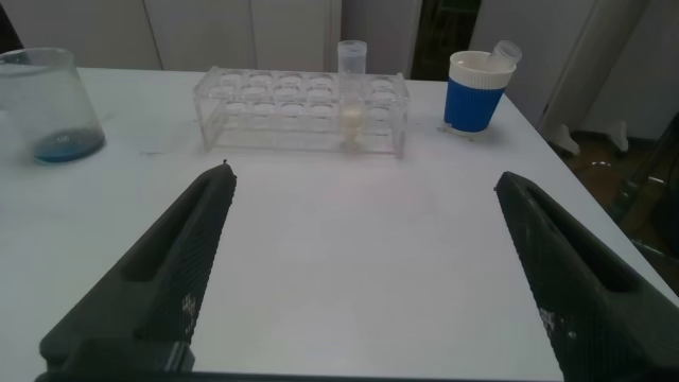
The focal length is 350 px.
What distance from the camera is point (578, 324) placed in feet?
0.260

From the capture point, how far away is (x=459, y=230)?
0.324m

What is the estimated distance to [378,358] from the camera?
0.757 feet

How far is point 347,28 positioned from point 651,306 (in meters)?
1.286

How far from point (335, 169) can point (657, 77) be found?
1.970 metres

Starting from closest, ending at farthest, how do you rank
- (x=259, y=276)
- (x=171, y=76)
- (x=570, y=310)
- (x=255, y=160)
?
(x=570, y=310) → (x=259, y=276) → (x=255, y=160) → (x=171, y=76)

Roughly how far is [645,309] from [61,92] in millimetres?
466

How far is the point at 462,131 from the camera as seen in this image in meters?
0.458

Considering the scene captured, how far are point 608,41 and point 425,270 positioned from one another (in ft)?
5.614

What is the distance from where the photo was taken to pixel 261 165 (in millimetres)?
395

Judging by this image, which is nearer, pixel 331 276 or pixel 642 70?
pixel 331 276

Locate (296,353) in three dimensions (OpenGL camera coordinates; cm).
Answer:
(-2.7, -10.8, -23.2)

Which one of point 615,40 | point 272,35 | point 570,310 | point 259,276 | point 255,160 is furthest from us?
point 615,40

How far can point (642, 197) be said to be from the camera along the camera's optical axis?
4.624ft

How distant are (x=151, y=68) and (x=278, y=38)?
577 mm

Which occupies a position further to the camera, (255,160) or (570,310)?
(255,160)

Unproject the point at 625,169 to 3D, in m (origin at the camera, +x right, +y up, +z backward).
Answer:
(1.358, 0.120, -1.603)

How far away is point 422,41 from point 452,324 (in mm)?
2628

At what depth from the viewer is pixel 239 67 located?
4.484 ft

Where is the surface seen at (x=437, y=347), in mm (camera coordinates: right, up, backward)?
(70, -106, -238)

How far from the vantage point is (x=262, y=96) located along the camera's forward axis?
39.4 centimetres

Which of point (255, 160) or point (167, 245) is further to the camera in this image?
point (255, 160)

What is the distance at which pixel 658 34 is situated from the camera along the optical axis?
1.479m
